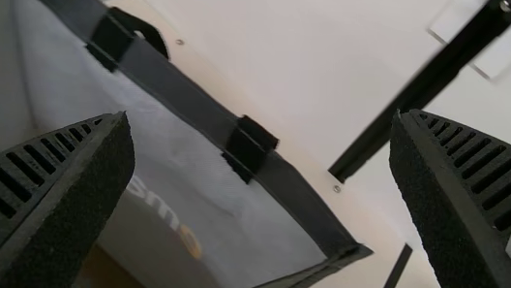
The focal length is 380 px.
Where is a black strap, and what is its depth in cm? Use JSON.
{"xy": [251, 142], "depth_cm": 22.4}
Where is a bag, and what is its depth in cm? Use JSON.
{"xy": [59, 66], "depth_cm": 27.2}
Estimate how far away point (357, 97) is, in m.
0.619
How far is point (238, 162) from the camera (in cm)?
23.5
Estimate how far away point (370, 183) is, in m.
0.690
